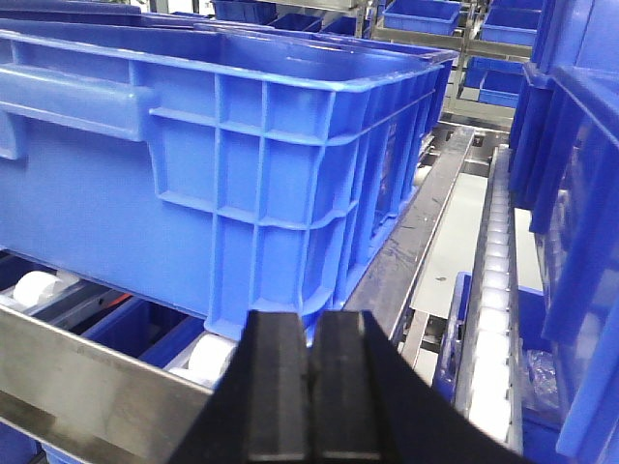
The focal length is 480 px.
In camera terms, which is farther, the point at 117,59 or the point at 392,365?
the point at 117,59

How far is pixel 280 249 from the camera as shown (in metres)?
0.269

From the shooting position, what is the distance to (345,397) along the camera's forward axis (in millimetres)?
83

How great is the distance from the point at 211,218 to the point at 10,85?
0.133 m

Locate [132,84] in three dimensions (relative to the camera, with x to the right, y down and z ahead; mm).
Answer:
(-93, -69, 252)

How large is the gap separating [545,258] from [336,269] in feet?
0.898

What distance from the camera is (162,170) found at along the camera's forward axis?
271 millimetres

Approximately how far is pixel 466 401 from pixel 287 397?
258 millimetres

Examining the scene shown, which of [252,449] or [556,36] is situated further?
[556,36]

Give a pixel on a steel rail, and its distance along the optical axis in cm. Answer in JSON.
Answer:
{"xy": [77, 382], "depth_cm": 27.6}

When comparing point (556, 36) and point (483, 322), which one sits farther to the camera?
point (556, 36)

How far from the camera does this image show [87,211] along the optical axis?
319 millimetres

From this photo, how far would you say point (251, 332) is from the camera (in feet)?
0.329

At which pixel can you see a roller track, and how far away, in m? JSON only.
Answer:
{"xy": [493, 290], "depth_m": 0.426}

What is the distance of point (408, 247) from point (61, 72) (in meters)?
0.299

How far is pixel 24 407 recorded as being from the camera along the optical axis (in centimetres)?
31.2

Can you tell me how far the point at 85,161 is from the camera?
297mm

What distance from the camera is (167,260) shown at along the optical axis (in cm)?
30.6

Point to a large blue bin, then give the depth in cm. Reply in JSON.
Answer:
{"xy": [213, 145], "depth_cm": 25.7}

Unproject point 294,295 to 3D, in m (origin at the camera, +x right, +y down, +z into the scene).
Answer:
(-0.009, 0.046, 0.280)
